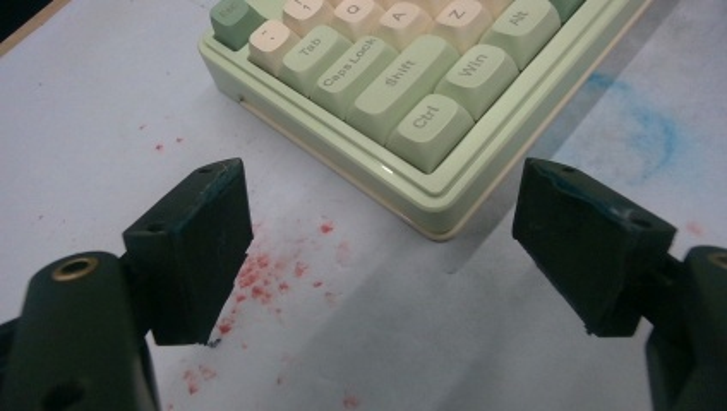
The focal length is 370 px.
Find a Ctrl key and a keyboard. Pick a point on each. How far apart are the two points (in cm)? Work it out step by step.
Ctrl key: pixel (431, 132), depth ≈ 10.8 cm
Keyboard: pixel (415, 89), depth ≈ 11.9 cm
Difference in the image plane ≈ 1.6 cm
Depth difference = 11.9 - 10.8 = 1.1 cm
Straight-line distance = √(difference in the image plane² + depth difference²) = √(1.6² + 1.1²) = 1.9 cm
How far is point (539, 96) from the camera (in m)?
0.114
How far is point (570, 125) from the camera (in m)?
0.128
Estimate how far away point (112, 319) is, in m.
0.058
